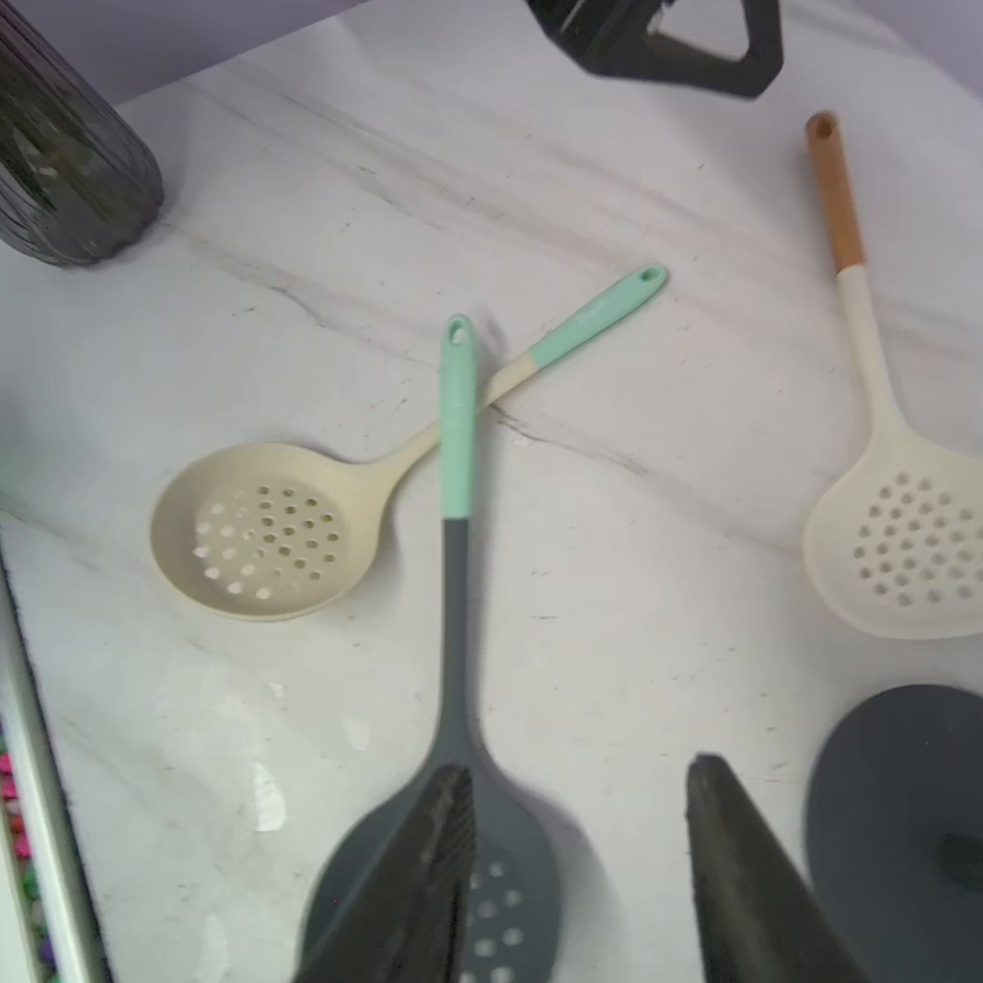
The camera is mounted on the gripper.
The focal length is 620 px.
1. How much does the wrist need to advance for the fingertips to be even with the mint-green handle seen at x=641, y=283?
About 33.6 cm, forward only.
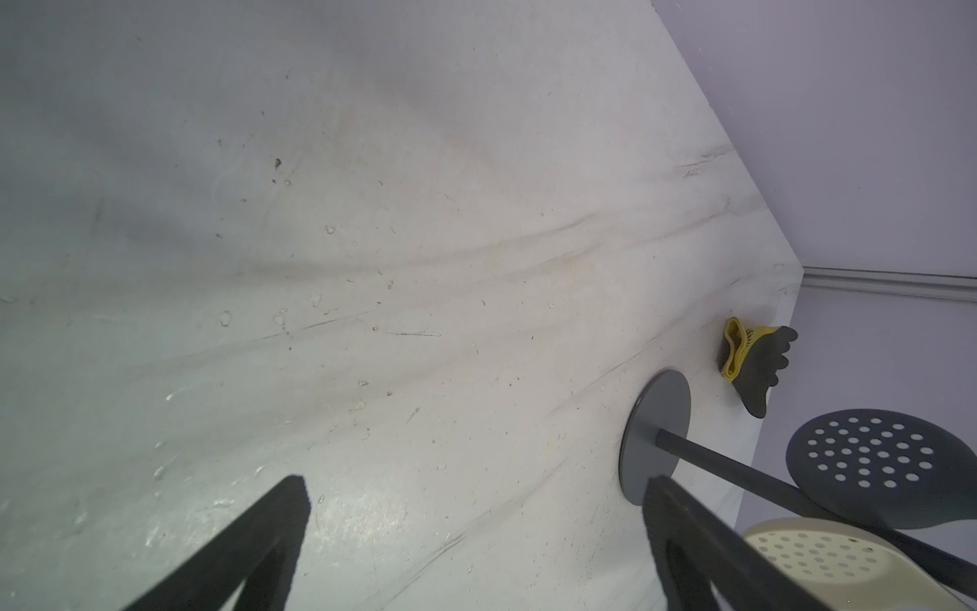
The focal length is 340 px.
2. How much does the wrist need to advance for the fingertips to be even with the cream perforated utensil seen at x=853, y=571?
About 7.8 cm, forward only.
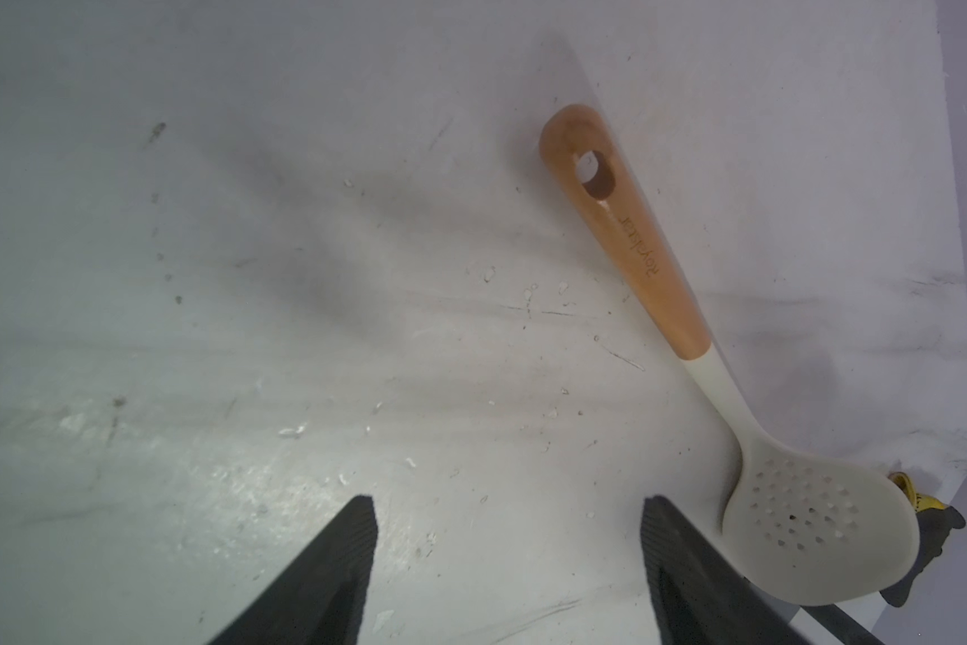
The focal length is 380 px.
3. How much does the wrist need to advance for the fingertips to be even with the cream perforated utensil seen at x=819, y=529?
About 9.5 cm, forward only.
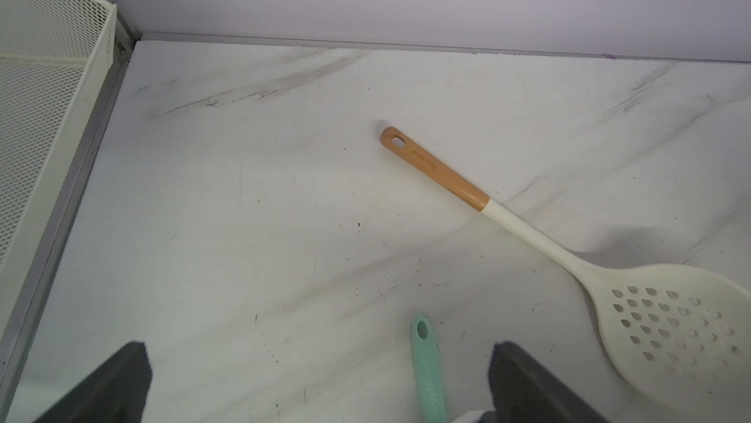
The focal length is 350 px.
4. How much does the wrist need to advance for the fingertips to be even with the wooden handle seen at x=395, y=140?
About 29.2 cm, forward only.
